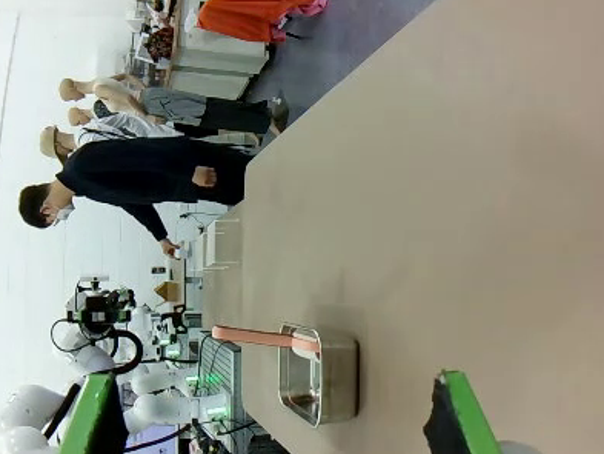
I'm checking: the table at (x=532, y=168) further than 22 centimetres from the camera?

Yep

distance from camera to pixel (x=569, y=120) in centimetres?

37.6 centimetres

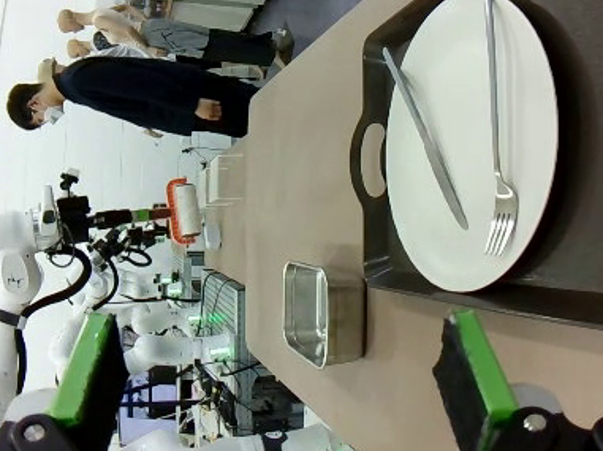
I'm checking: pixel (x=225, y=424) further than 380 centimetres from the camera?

Nope

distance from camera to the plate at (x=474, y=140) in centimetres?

47.3 centimetres

